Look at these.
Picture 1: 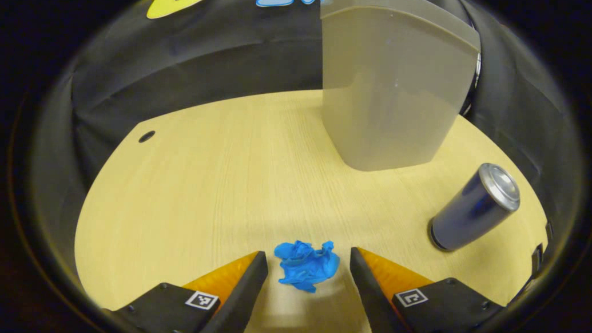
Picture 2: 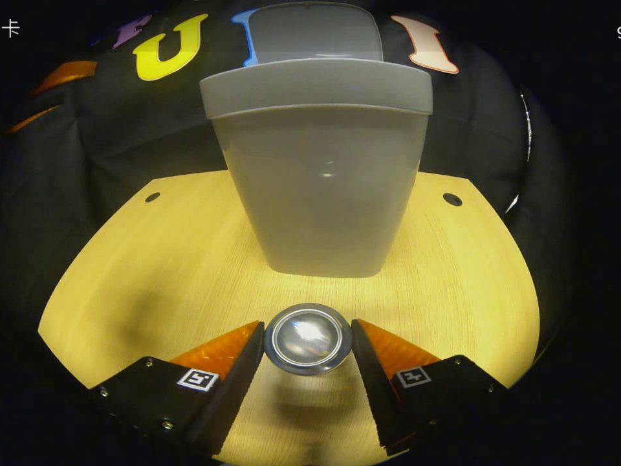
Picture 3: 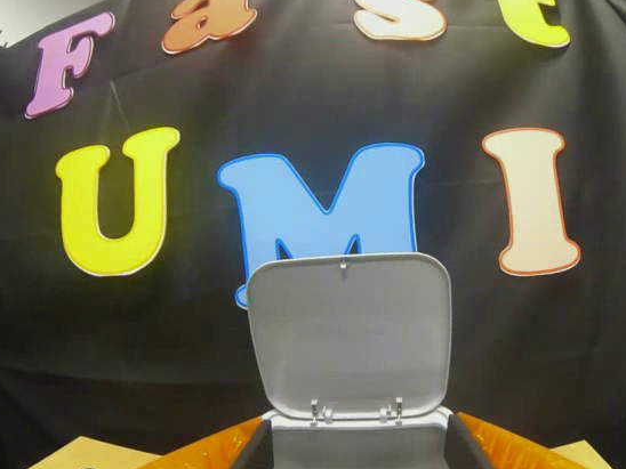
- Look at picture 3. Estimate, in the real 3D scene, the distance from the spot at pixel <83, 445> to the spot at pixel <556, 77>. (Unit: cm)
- Straight line: 136.6 cm.
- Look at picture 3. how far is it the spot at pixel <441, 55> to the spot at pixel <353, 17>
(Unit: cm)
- I'd say 20.0 cm.
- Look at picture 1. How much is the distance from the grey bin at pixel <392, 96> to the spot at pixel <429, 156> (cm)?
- Looks like 15.8 cm.
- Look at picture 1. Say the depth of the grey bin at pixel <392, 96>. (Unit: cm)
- It's about 15.8 cm away.
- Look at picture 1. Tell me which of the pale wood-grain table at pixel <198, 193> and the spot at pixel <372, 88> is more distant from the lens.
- the pale wood-grain table at pixel <198, 193>
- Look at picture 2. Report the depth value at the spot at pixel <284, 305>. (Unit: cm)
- Looks like 24.6 cm.
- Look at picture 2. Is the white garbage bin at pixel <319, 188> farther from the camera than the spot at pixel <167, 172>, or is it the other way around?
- Probably the spot at pixel <167, 172>.
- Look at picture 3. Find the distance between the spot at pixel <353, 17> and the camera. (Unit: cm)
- Estimated at 62.0 cm.
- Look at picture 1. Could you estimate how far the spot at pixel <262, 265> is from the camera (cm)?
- Around 12.6 cm.
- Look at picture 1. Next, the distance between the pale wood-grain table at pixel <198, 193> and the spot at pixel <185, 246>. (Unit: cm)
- The distance is about 8.7 cm.
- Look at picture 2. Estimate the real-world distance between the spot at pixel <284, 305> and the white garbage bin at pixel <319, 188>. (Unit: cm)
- 16.9 cm or so.
